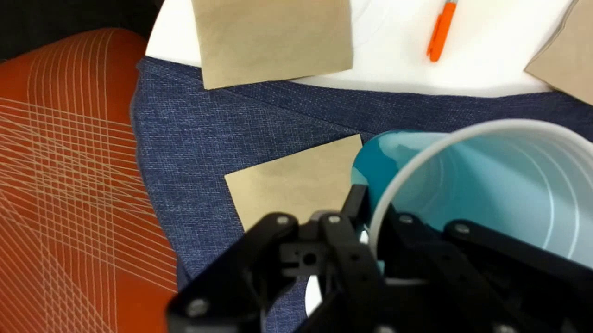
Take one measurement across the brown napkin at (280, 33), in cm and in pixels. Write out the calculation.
True size ≈ 16.4 cm
Edges: (200, 44), (350, 25)
Apparent size = sqrt((350 - 200)^2 + (44 - 25)^2) = 151 px
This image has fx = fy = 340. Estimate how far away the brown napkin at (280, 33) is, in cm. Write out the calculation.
Depth = focal length * true size / apparent size = 340 * 16.4 / 151 = 36.9 cm
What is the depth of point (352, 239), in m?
0.110
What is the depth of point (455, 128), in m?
0.402
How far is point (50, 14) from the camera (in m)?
1.033
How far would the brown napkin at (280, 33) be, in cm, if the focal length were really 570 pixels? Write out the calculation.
Depth = focal length * true size / apparent size = 570 * 16.4 / 151 = 61.9 cm
